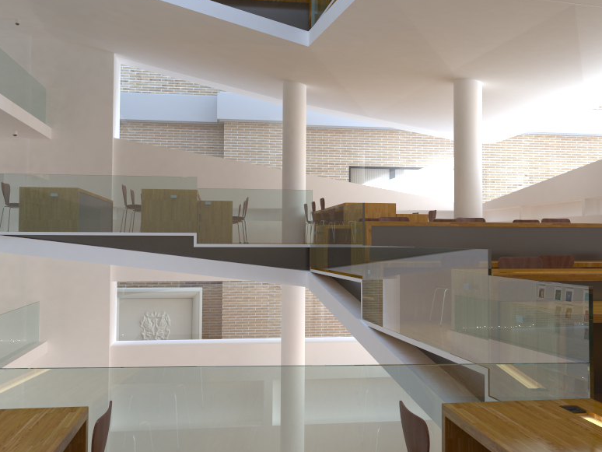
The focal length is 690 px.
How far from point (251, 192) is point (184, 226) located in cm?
103

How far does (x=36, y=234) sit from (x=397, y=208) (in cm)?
760

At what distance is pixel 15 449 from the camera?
2561 millimetres

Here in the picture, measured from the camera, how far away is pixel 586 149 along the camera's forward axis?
10.5m

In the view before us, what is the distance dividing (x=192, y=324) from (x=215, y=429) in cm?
1108

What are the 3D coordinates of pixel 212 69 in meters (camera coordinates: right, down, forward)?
(-1.66, -2.95, 13.03)

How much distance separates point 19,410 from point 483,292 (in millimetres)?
2832

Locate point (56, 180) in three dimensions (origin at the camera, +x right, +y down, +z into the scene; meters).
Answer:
(-3.26, -0.61, 9.32)

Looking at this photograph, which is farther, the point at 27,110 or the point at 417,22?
the point at 27,110

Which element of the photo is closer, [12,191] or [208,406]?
[208,406]

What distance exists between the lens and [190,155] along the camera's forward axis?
14.0m

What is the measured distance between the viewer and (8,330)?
11406 millimetres

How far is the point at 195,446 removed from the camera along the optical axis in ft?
10.7

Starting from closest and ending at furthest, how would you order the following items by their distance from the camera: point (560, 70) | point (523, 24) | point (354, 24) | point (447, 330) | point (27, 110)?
point (447, 330), point (523, 24), point (354, 24), point (560, 70), point (27, 110)

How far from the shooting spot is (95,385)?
128 inches

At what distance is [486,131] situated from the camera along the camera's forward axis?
14.0 m

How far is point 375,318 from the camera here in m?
6.77

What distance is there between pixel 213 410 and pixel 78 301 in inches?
433

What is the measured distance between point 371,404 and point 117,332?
11468mm

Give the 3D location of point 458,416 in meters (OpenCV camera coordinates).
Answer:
(0.69, 0.83, 3.01)

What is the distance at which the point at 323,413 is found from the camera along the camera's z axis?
130 inches

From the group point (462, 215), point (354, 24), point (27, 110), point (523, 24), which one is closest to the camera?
point (523, 24)

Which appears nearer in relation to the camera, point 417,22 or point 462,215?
point 417,22
